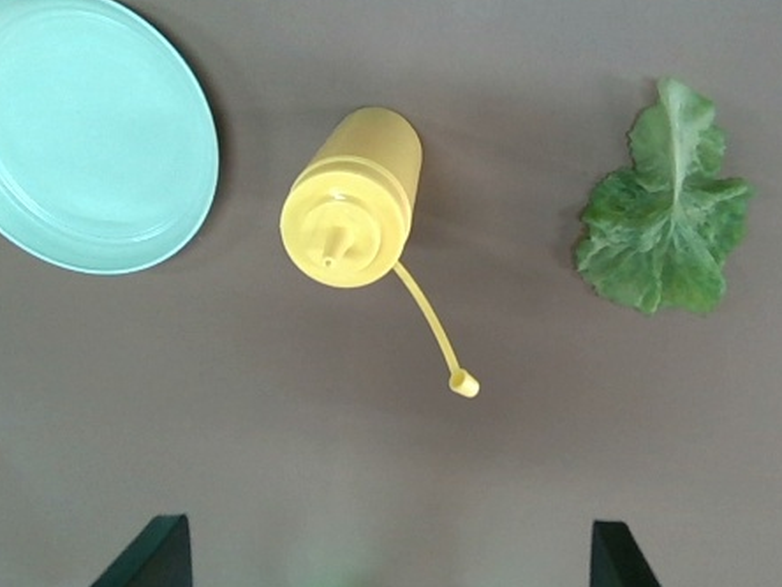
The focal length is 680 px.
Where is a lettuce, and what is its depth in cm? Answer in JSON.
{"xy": [670, 203], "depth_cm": 47.0}
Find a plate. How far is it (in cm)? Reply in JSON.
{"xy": [73, 126], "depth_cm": 48.0}
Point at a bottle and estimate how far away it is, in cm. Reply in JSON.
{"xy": [349, 196], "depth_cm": 32.5}
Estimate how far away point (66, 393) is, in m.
0.585
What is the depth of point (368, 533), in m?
0.633
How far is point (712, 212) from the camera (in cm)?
48.3
